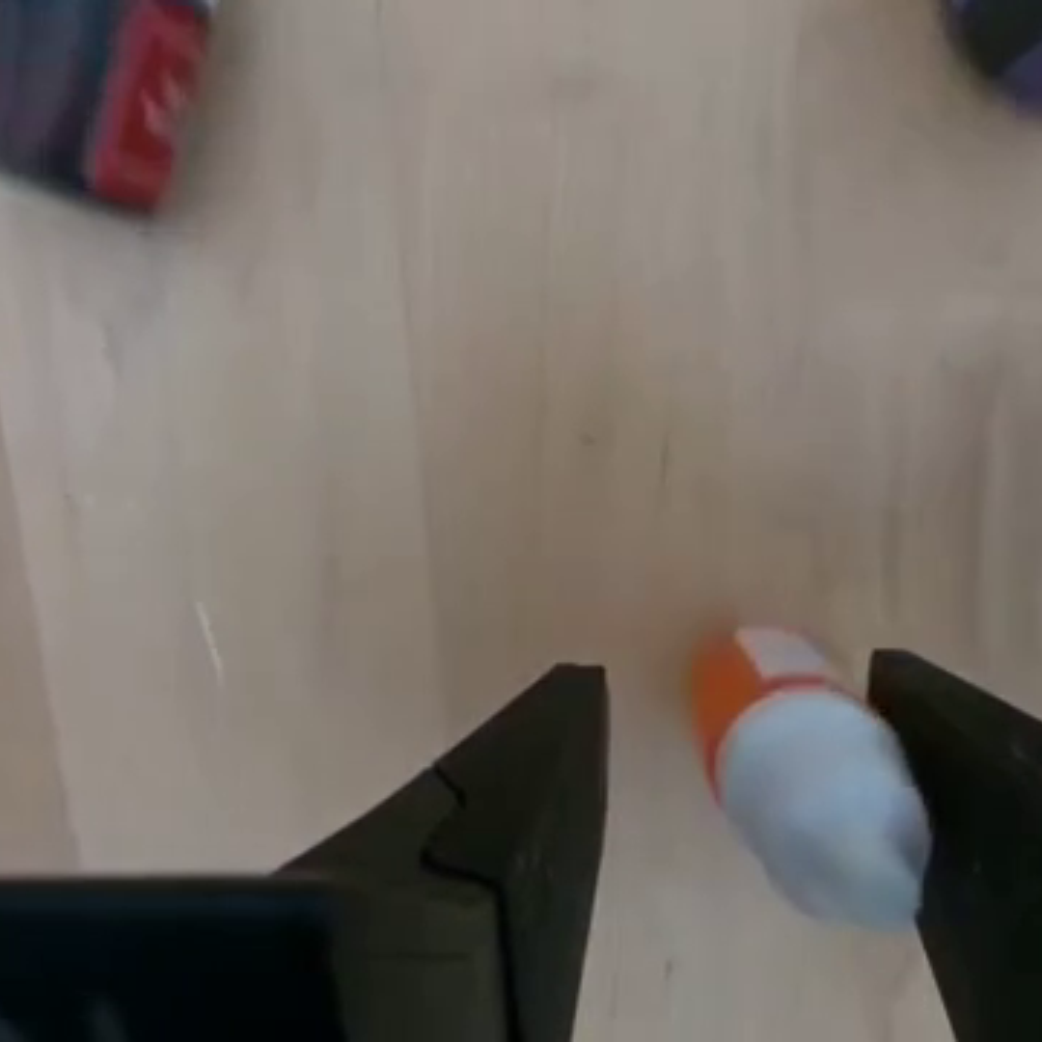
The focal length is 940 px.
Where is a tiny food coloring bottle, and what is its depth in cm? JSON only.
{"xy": [797, 768], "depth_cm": 7.5}
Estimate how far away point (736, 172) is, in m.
0.10
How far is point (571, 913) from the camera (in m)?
0.08
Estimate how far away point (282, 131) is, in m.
0.10
